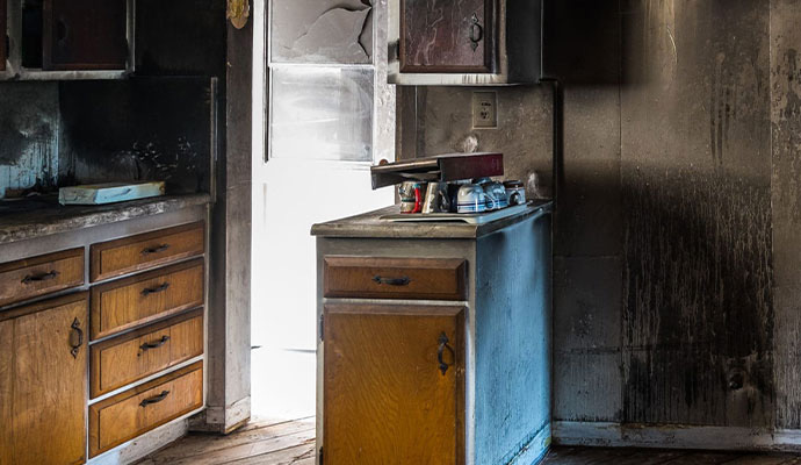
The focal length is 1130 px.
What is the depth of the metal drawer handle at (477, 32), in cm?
378.1
